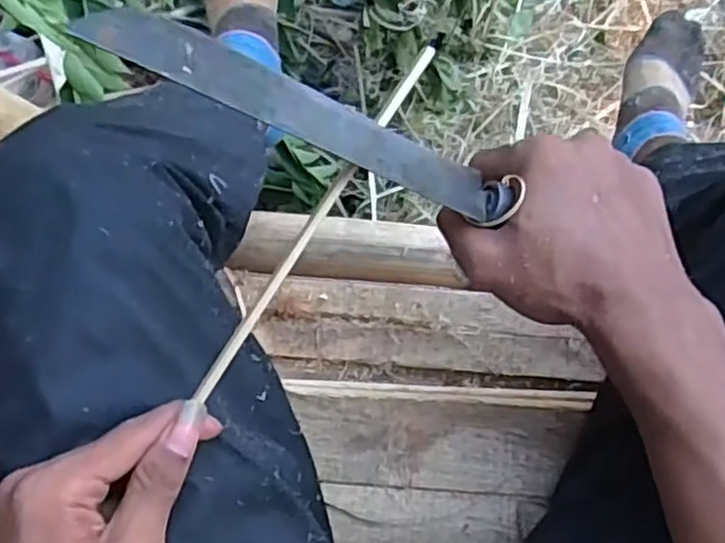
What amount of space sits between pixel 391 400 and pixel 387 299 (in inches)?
4.70

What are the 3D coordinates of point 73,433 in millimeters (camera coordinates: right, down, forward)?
(-129, 72, 324)

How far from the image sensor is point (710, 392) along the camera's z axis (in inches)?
11.15

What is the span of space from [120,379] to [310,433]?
12.0 centimetres

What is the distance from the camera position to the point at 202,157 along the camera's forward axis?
0.46m

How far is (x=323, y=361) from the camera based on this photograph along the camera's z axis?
0.50 m

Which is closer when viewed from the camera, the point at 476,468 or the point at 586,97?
the point at 476,468

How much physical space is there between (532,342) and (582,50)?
0.72m

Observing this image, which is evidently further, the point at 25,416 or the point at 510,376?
the point at 510,376

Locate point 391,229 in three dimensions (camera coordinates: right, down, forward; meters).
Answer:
(0.021, -0.030, 0.519)

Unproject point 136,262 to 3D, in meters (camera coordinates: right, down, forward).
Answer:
(-0.107, -0.004, 0.345)

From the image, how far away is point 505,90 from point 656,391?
836 millimetres

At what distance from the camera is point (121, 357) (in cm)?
33.3

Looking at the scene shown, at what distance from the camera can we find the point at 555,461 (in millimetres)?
390

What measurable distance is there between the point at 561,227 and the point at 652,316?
2.07 inches

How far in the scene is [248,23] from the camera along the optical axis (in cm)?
74.1

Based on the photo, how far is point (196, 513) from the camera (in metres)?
0.33

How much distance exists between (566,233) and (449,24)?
689mm

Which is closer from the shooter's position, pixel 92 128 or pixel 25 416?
pixel 25 416

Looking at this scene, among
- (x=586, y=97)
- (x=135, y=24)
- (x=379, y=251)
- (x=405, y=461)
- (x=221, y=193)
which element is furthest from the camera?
(x=586, y=97)

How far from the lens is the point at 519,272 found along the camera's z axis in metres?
0.32

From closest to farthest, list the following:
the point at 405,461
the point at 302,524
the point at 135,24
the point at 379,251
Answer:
the point at 135,24 → the point at 302,524 → the point at 405,461 → the point at 379,251

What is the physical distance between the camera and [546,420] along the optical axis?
394mm
